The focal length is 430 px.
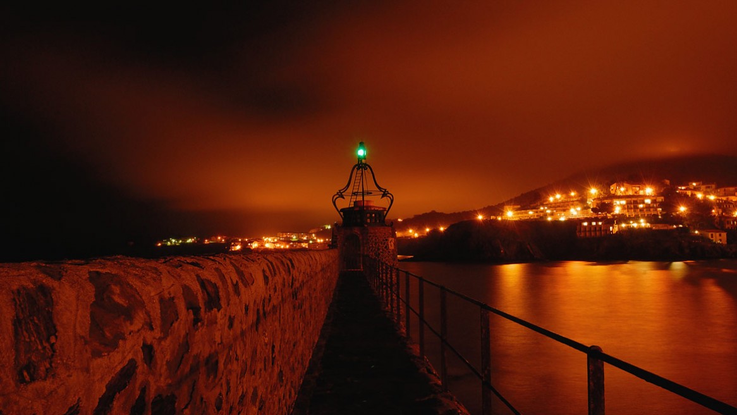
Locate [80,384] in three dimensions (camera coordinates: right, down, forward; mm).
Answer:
(-704, 432, 1054)

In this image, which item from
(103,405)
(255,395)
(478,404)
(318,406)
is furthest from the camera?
(478,404)

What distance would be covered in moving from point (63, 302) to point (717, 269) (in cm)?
8486

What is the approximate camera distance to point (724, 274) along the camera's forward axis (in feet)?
194

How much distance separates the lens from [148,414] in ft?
4.57

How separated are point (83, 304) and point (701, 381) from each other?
77.9ft

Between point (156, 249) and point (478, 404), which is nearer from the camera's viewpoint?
point (478, 404)

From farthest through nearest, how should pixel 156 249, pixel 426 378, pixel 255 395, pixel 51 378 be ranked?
1. pixel 156 249
2. pixel 426 378
3. pixel 255 395
4. pixel 51 378

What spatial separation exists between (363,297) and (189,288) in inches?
407

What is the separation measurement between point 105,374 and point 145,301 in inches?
11.3

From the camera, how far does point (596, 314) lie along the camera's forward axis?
3450 cm

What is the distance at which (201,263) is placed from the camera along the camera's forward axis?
2146 mm

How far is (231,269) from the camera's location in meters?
2.40

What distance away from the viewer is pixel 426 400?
4359 millimetres

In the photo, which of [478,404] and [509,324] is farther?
[509,324]

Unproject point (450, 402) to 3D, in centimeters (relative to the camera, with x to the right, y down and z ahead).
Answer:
(82, 194, 430)

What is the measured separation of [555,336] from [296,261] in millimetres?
3074

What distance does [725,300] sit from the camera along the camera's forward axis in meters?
39.7

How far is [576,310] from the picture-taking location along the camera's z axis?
36.5 m

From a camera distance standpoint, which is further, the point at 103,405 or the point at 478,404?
the point at 478,404

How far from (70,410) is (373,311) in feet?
28.6

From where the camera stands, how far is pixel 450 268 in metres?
74.3

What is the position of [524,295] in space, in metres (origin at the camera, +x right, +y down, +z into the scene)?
(15.62, 8.80, 43.03)
